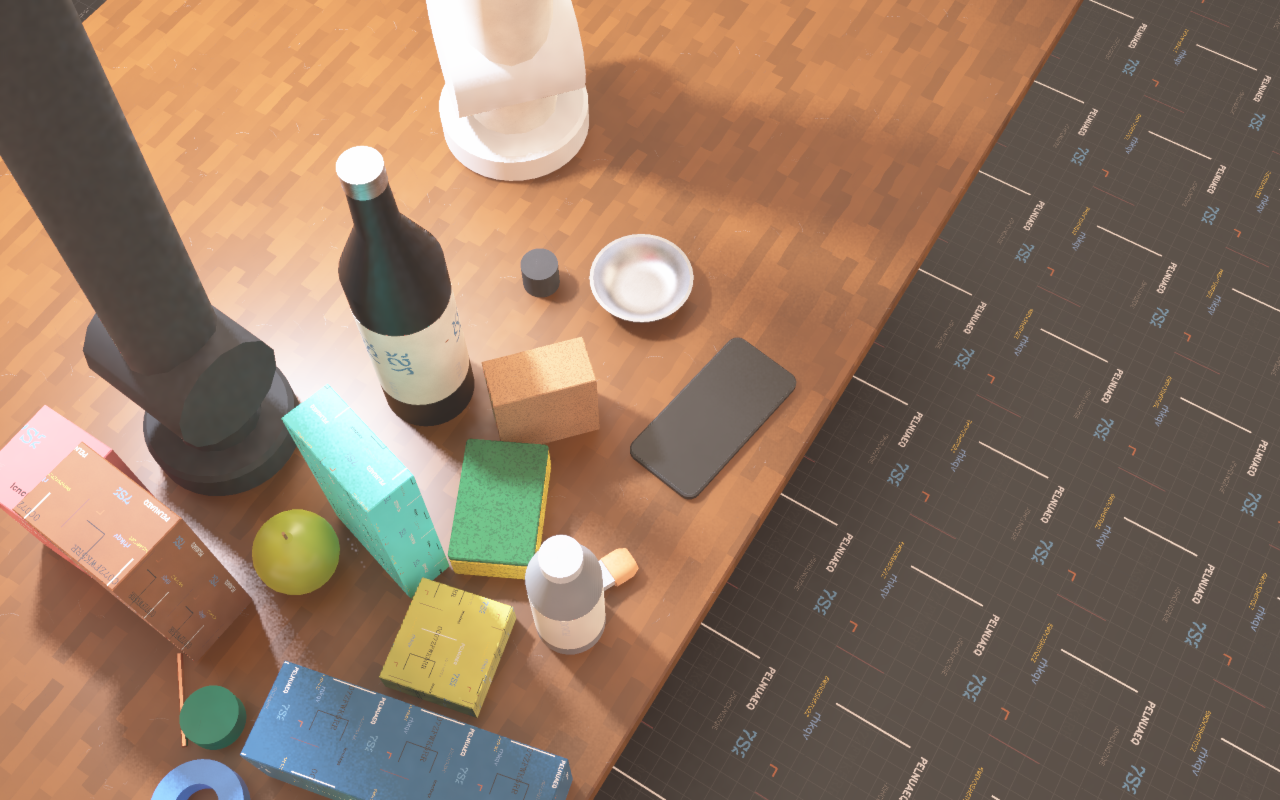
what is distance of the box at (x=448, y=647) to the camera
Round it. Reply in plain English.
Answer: Estimated at 93 cm.
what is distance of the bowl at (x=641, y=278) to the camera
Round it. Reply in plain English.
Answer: Estimated at 110 cm.
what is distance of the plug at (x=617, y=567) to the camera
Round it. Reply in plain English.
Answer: Estimated at 97 cm.
